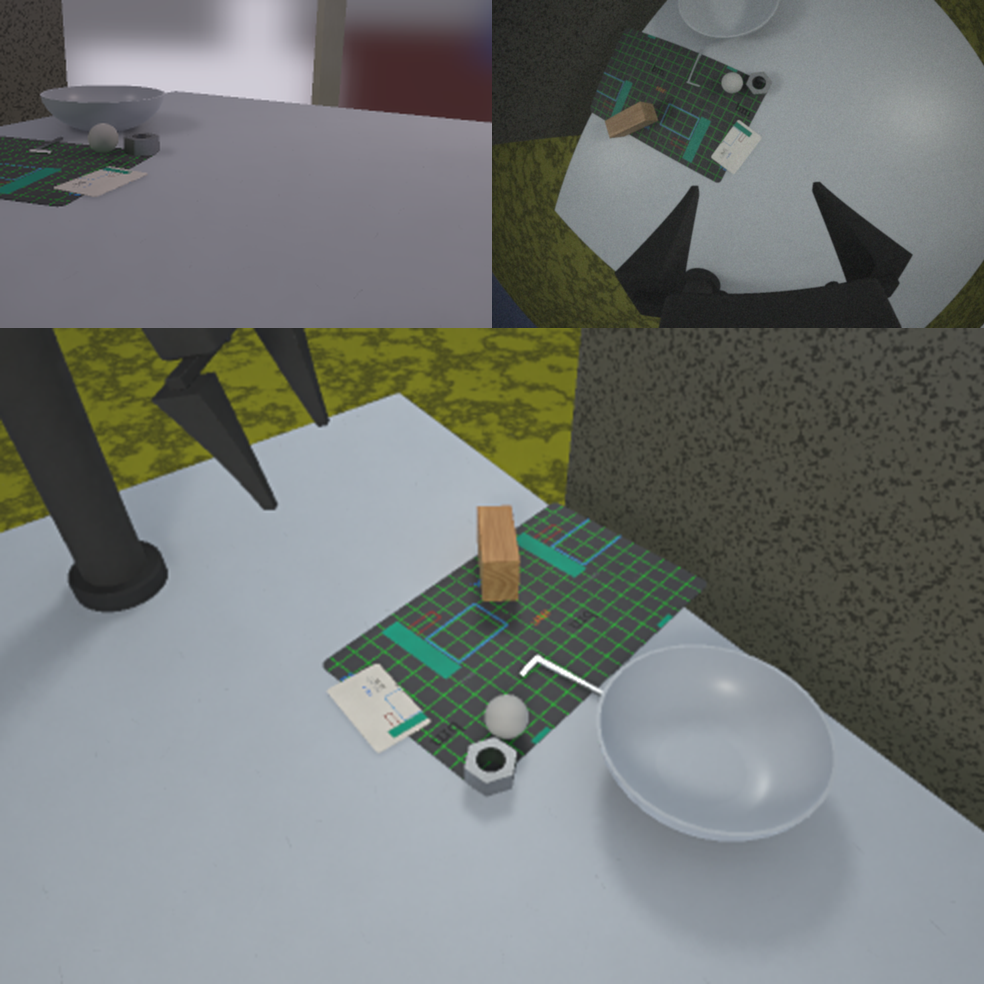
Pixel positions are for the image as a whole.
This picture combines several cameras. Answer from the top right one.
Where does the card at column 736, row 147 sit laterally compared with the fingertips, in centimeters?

Estimate: 1.5 cm left.

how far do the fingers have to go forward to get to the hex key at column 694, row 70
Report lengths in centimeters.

Approximately 30.6 cm.

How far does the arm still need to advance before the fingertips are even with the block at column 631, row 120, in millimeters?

247 mm in the pointing direction.

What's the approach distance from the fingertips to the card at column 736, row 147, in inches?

10.4 in or so.

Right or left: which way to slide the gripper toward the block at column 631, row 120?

That's left.

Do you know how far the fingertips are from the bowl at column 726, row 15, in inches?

I'd put it at 14.8 in.

